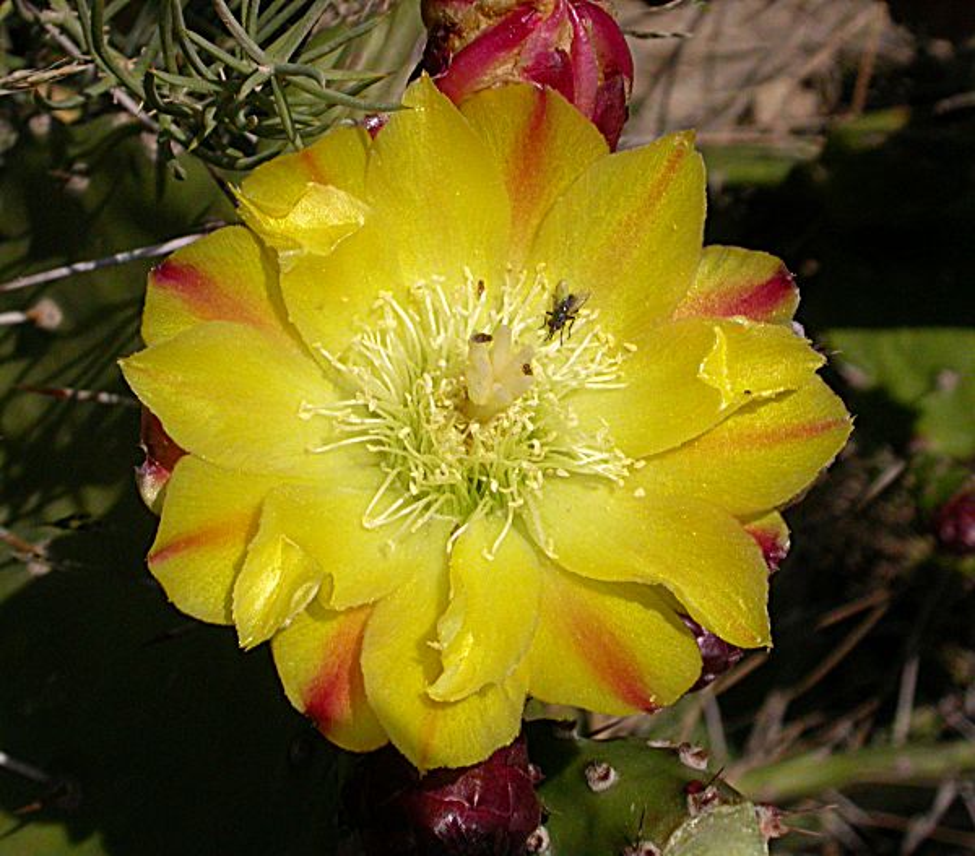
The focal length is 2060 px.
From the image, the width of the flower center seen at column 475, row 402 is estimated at 32 mm.
